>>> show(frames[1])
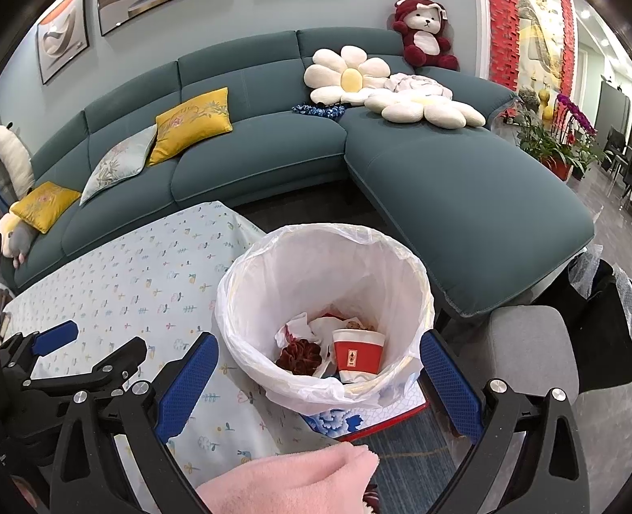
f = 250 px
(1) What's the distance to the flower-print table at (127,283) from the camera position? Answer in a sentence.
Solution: The picture puts the flower-print table at (127,283) at a depth of 37.6 centimeters.
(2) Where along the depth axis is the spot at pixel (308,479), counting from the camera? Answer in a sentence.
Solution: Along the camera's viewing axis, the spot at pixel (308,479) is 14.7 centimeters out.
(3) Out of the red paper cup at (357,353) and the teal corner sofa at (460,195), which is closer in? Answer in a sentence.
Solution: Of the red paper cup at (357,353) and the teal corner sofa at (460,195), the one in front from the camera's view is the red paper cup.
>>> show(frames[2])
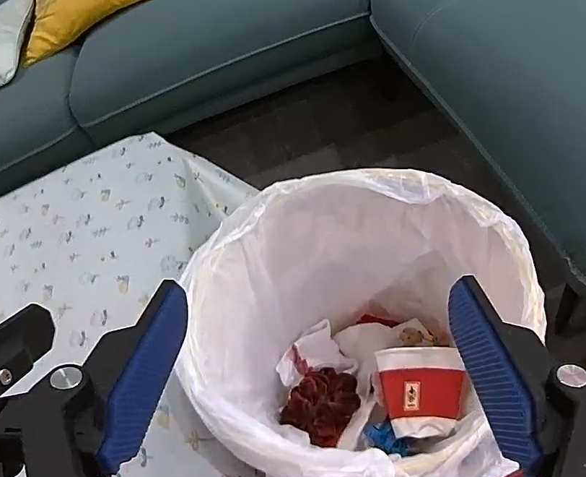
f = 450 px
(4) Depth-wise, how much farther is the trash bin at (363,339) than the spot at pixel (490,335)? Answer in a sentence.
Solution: The offset in depth of the trash bin at (363,339) relative to the spot at pixel (490,335) is 38.0 centimeters.
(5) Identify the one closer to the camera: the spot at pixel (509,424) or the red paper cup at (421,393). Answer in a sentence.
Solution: The nearer to the camera, of the spot at pixel (509,424) and the red paper cup at (421,393), is the spot at pixel (509,424).
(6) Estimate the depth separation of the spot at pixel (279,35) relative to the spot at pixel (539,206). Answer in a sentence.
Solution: From the camera, the spot at pixel (279,35) is more distant than the spot at pixel (539,206) by 37.1 centimeters.
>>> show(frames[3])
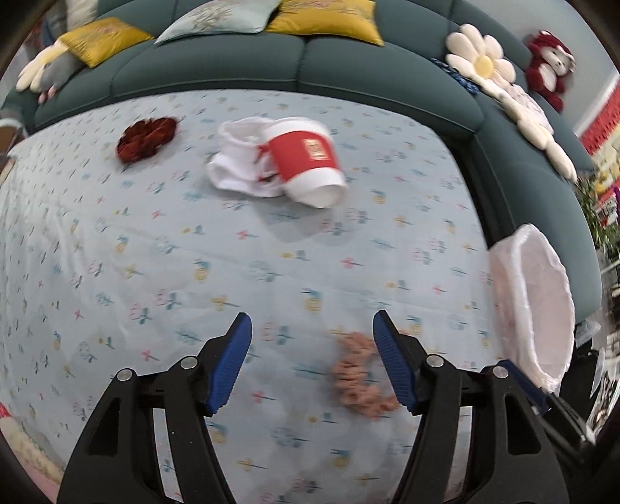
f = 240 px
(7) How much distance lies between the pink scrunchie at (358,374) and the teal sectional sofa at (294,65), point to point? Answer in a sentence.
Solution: Taking depth into account, the pink scrunchie at (358,374) and the teal sectional sofa at (294,65) are 77.5 centimeters apart.
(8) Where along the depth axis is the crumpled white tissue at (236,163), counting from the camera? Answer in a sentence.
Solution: The crumpled white tissue at (236,163) sits 22.3 centimeters from the camera.
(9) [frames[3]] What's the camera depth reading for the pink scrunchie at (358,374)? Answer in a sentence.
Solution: The z-distance from the camera to the pink scrunchie at (358,374) is 16.0 centimeters.
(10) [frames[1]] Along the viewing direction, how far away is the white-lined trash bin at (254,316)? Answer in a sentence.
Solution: The camera is separated from the white-lined trash bin at (254,316) by 34.7 centimeters.
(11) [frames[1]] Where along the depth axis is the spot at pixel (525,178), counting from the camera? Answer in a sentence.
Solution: In camera coordinates, the spot at pixel (525,178) has a depth of 52.7 centimeters.
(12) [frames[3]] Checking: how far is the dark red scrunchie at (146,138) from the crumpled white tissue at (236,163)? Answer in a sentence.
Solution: The vector from the dark red scrunchie at (146,138) to the crumpled white tissue at (236,163) has a length of 13.3 centimeters.
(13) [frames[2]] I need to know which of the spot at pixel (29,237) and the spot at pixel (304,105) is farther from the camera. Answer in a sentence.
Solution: Between the spot at pixel (29,237) and the spot at pixel (304,105), the one lying at greater depth is the spot at pixel (304,105).
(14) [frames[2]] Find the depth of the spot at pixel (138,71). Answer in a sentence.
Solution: The depth of the spot at pixel (138,71) is 83.6 centimeters.
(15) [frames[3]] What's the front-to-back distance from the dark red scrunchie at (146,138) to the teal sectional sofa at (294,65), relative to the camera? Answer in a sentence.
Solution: Along the viewing axis, the teal sectional sofa at (294,65) lies beyond the dark red scrunchie at (146,138) by 34.9 centimeters.
